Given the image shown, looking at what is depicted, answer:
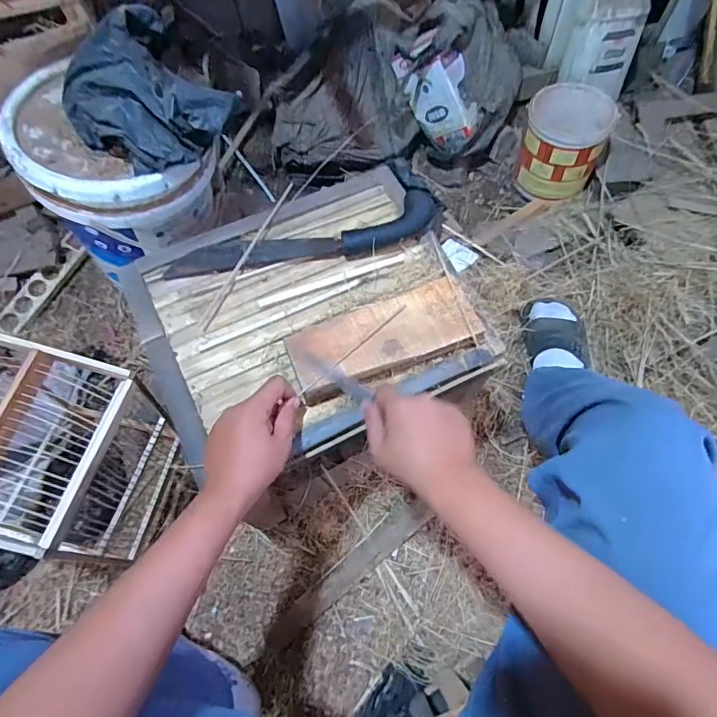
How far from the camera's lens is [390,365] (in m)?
0.55

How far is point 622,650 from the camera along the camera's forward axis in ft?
1.00

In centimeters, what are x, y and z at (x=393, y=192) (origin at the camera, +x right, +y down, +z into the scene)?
(5.2, -24.5, 69.3)

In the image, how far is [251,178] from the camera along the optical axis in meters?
1.23

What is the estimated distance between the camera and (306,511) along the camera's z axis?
777mm

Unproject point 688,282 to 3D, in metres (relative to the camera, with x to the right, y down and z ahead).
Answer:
(0.638, -0.147, 0.881)

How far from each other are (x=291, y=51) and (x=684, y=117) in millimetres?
1073

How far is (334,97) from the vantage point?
115.8 cm

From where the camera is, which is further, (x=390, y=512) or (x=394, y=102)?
(x=394, y=102)

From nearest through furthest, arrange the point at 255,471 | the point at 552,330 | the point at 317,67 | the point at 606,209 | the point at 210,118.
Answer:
the point at 255,471 → the point at 210,118 → the point at 552,330 → the point at 606,209 → the point at 317,67

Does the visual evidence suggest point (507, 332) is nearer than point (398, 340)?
No

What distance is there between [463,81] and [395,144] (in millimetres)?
198

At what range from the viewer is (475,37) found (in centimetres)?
106.4

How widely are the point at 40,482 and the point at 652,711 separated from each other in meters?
0.89

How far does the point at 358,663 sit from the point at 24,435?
63.9 centimetres

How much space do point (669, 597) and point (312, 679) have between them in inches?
22.33

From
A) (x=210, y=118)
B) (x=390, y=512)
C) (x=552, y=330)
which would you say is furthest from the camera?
(x=552, y=330)

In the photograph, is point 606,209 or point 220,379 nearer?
point 220,379

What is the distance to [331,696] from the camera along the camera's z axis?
2.260 ft

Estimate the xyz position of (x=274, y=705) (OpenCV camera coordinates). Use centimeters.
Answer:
(-12.6, 52.1, 69.6)

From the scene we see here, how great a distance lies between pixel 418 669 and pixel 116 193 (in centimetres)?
84.4

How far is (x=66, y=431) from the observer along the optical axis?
83.7 centimetres

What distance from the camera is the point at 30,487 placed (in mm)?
792
